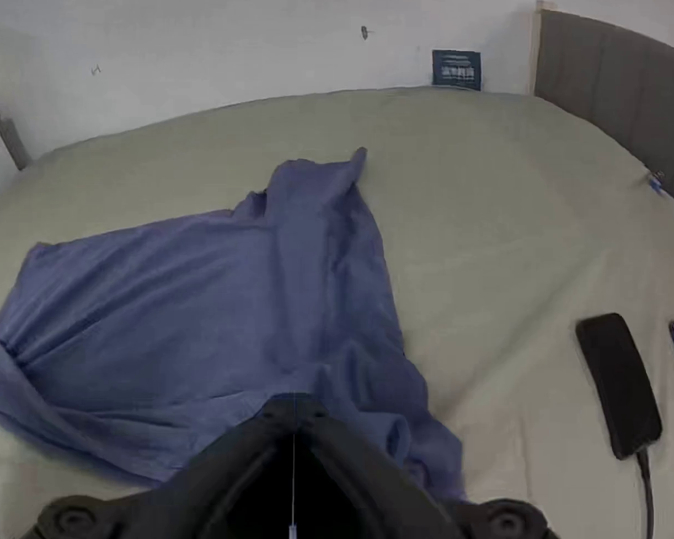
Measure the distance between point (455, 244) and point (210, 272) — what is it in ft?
0.911

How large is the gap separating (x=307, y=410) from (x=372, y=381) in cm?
14.7

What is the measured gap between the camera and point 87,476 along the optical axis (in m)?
0.170

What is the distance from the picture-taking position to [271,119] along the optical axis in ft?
2.286

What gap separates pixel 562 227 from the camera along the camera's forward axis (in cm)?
35.2

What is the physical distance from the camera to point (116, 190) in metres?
0.522

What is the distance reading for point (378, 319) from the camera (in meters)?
0.280

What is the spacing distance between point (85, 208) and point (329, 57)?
2.664 feet

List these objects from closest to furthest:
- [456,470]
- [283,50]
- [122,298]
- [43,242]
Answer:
1. [456,470]
2. [122,298]
3. [43,242]
4. [283,50]

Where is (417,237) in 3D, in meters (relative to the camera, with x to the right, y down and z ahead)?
(0.096, -0.037, 0.361)

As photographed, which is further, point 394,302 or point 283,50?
point 283,50

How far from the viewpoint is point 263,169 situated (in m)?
0.507

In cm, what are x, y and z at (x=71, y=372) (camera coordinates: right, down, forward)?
(-27.2, 11.3, 23.5)

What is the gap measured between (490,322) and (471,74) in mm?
955

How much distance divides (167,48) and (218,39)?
183 mm

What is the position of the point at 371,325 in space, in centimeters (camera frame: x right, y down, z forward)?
(3.1, 4.9, 27.4)

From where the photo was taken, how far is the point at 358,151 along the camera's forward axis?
1.672 ft

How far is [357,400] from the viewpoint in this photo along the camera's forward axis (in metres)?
0.219

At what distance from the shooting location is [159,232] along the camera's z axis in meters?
0.369

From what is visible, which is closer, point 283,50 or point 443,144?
point 443,144

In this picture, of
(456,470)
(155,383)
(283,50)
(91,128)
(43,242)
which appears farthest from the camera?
(91,128)

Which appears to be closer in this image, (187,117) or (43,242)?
(43,242)

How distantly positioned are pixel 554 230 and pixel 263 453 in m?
0.424
